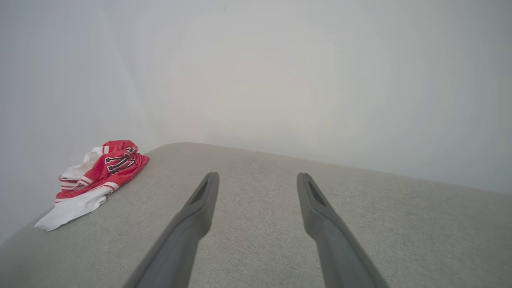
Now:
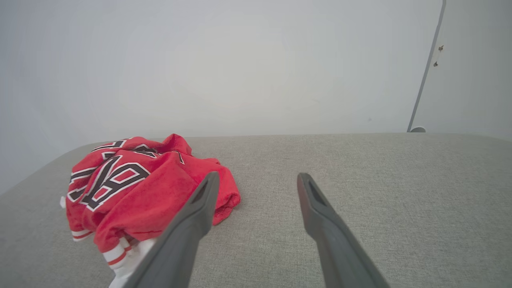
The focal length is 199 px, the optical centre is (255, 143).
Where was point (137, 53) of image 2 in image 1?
[237, 64]
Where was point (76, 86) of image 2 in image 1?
[175, 87]
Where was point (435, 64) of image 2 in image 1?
out of view
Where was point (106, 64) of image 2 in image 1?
[206, 71]
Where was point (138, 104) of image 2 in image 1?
[226, 111]
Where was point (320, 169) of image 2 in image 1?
[463, 243]
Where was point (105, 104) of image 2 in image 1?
[197, 107]
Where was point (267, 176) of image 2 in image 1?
[389, 235]
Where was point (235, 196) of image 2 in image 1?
hidden
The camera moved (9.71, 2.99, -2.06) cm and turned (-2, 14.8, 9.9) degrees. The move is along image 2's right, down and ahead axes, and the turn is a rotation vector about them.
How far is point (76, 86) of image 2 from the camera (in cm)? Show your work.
Match in image 1: (175, 87)
Lens distortion: too large to triangulate
Estimated depth ≈ 65.9 cm
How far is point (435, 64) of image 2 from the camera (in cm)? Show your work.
Match in image 1: out of view, so can't triangulate
Estimated depth ≈ 49.1 cm
